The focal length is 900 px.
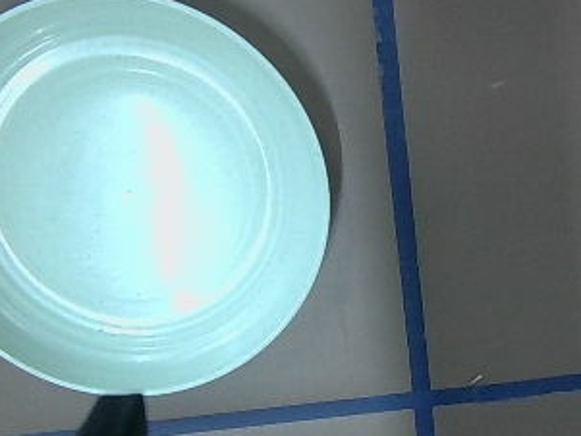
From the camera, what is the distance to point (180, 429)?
0.494 metres

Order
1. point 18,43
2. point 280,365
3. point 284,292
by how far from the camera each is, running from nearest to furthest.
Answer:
point 18,43 → point 284,292 → point 280,365

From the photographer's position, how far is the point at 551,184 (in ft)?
1.446

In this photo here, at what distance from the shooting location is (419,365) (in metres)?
0.475

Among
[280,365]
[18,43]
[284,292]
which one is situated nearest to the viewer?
[18,43]

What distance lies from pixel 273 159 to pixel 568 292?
16.7 centimetres

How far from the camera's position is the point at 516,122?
43.3 centimetres

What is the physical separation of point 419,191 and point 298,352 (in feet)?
0.351

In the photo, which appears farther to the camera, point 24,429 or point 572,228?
point 24,429

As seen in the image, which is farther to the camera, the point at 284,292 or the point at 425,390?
the point at 425,390

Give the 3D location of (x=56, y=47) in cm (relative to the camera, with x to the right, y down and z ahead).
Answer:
(-10.7, -7.9, 42.2)

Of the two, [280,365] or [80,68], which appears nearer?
[80,68]

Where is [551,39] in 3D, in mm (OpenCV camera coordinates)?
(124, -85, 419)

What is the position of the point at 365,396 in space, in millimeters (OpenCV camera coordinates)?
(40, 95, 482)

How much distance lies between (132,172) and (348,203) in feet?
0.350

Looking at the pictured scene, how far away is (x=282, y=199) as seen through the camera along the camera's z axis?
438mm

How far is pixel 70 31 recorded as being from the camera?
41.8cm

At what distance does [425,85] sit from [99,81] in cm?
15.5

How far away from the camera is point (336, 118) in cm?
43.7

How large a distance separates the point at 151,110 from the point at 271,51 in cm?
6.4

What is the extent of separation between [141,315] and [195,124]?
0.340ft

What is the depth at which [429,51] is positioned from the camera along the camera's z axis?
425mm

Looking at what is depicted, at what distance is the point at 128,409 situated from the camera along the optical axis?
0.138 metres
